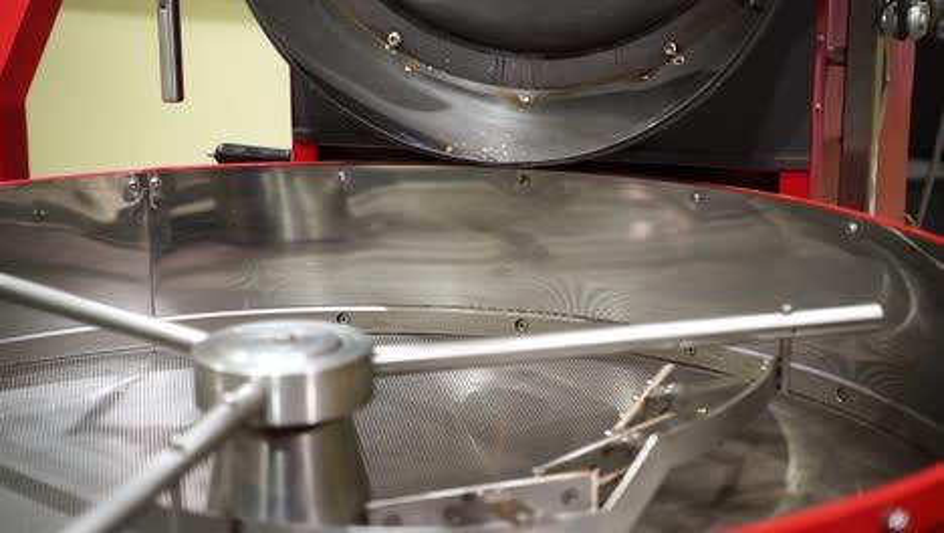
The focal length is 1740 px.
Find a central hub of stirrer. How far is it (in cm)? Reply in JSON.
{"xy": [291, 420], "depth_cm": 95.4}
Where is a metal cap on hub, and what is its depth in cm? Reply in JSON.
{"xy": [289, 370], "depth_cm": 95.0}
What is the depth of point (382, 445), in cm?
124.2
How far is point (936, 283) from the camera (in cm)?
112.3
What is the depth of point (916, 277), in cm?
114.7
